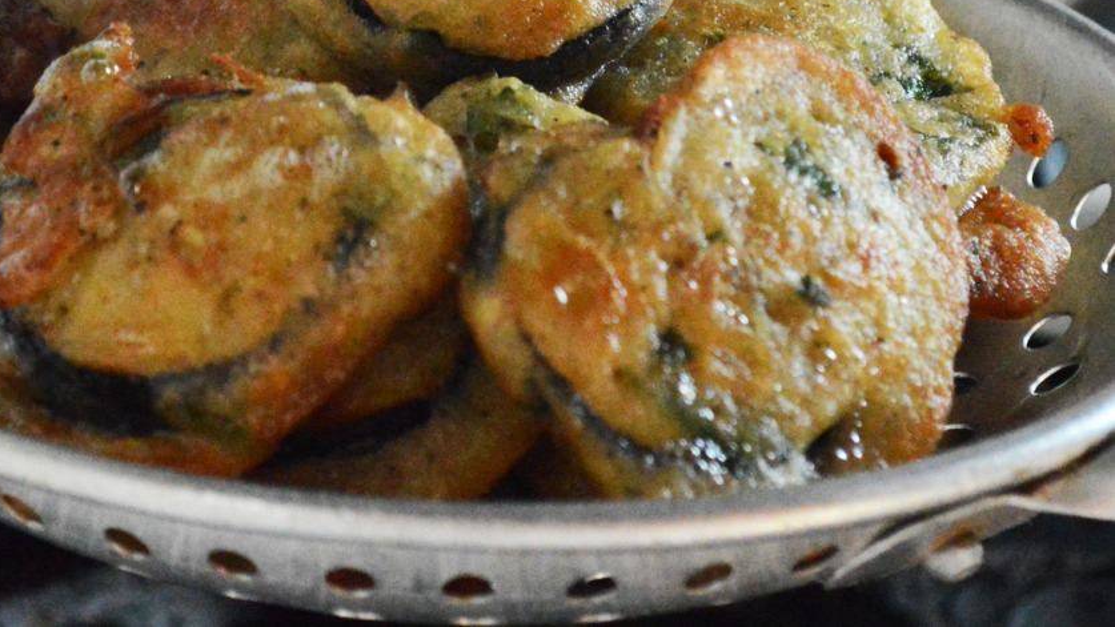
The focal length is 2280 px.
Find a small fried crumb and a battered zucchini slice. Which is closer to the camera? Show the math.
Small fried crumb: pixel (1011, 256), depth ≈ 29.5 cm
Battered zucchini slice: pixel (185, 258), depth ≈ 24.4 cm
Depths: 24.4 < 29.5
Closer to the camera: battered zucchini slice
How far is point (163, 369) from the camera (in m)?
0.243
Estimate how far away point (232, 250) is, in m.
0.243
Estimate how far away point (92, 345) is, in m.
0.245
